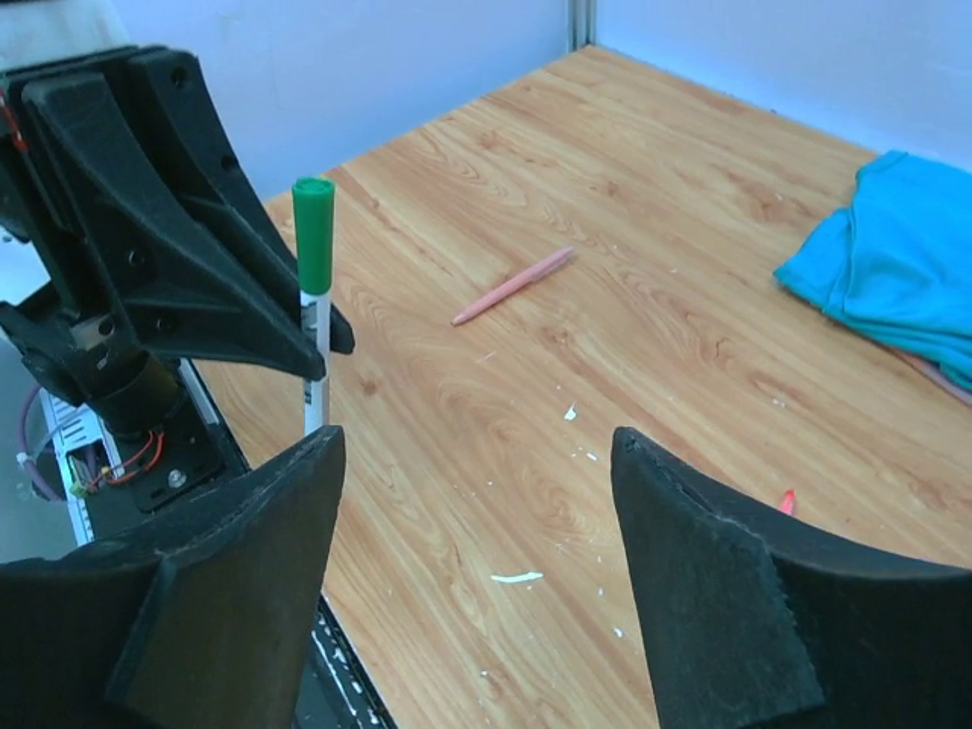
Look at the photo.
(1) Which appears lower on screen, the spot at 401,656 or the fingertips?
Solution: The spot at 401,656.
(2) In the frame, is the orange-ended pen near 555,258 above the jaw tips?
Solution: Yes.
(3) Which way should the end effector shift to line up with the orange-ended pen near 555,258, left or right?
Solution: Right.
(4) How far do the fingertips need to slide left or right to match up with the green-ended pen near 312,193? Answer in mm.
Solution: 42 millimeters to the left.
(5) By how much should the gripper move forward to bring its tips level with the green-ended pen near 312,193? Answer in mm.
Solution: 65 millimeters.
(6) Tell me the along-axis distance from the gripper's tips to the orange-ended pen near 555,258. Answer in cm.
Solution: 36.4 centimeters.
